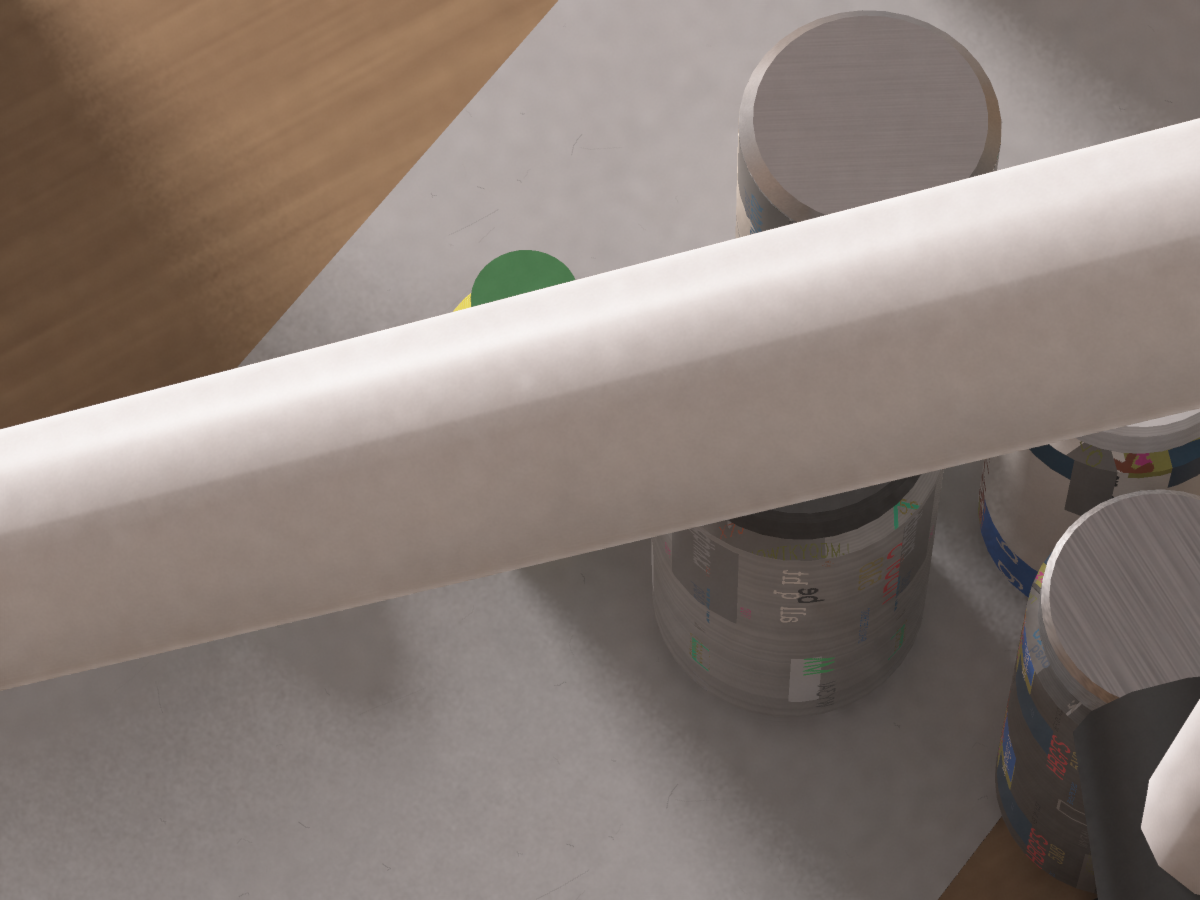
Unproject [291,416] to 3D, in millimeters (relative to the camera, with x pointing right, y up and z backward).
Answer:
(-56, 6, -787)

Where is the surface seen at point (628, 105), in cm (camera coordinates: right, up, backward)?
(0.9, 10.7, -134.2)

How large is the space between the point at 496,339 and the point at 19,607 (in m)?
0.107

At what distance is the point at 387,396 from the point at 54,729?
50.6 cm

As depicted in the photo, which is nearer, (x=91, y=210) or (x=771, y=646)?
(x=771, y=646)

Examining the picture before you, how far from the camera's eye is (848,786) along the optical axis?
1.251 meters

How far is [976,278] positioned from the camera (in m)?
0.739

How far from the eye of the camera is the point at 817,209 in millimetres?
1203

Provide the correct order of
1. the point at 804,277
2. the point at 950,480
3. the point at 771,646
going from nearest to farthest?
the point at 804,277 < the point at 771,646 < the point at 950,480

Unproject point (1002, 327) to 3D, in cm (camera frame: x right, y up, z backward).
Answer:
(6.9, 2.1, -73.7)

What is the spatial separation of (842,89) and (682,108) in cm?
13.0

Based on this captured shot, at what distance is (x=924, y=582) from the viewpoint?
1226mm

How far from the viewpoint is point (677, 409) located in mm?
758

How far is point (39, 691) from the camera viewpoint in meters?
1.267

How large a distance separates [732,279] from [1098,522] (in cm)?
38.3

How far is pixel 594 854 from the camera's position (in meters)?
1.244

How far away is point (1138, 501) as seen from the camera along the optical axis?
3.697 ft

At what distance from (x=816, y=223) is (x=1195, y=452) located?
42.1 cm

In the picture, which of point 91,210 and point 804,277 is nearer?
point 804,277

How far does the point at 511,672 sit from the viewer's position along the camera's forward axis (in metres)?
1.267

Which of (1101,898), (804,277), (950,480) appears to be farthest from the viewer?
(950,480)

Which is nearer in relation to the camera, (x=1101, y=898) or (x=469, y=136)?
(x=1101, y=898)

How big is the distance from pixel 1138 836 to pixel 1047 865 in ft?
0.665
